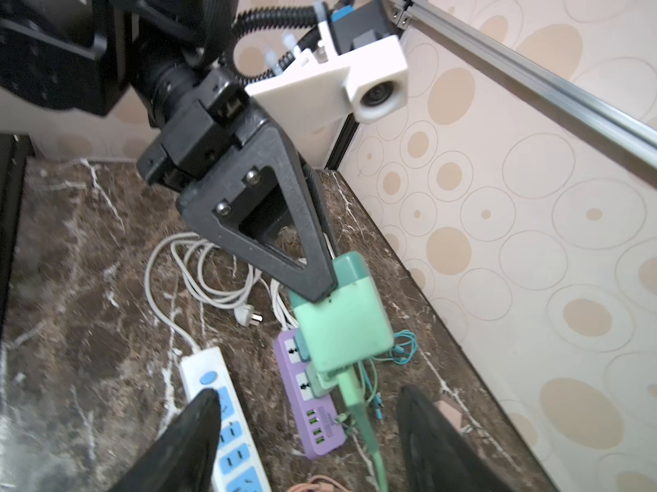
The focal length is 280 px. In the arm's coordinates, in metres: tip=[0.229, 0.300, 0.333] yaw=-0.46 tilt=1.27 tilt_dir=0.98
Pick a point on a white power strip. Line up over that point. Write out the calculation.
White power strip: at (230, 425)
Where the gripper would land: below the image
Offset right in the image: about 0.019 m
Offset up in the image: about 0.059 m
Image right, in the arm's axes = (cos(yaw), sin(yaw)) = (cos(-0.46), sin(-0.46)) = (0.896, -0.444)
Image up, in the arm's axes = (-sin(yaw), cos(yaw)) = (0.444, 0.896)
Move = offset right * image right + offset up * image up = 0.019 * (0.896, -0.444) + 0.059 * (0.444, 0.896) = (0.043, 0.044) m
Goal = tip + move = (0.229, 0.300) + (0.043, 0.044) = (0.272, 0.344) m
Distance to move = sqrt(0.043^2 + 0.044^2) = 0.062 m
Lined up before moving (within 0.02 m)? 0.062 >= 0.02, so no
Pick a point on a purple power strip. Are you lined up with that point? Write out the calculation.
Purple power strip: at (314, 425)
Where the gripper would land: below the image
Offset right in the image: about 0.126 m
Offset up in the image: about 0.065 m
Image right, in the arm's axes = (cos(yaw), sin(yaw)) = (cos(-0.46), sin(-0.46)) = (0.896, -0.444)
Image up, in the arm's axes = (-sin(yaw), cos(yaw)) = (0.444, 0.896)
Move = offset right * image right + offset up * image up = 0.126 * (0.896, -0.444) + 0.065 * (0.444, 0.896) = (0.142, 0.002) m
Goal = tip + move = (0.229, 0.300) + (0.142, 0.002) = (0.371, 0.302) m
Distance to move = sqrt(0.142^2 + 0.002^2) = 0.142 m
Lined up (within 0.02 m)? 0.142 >= 0.02, so no
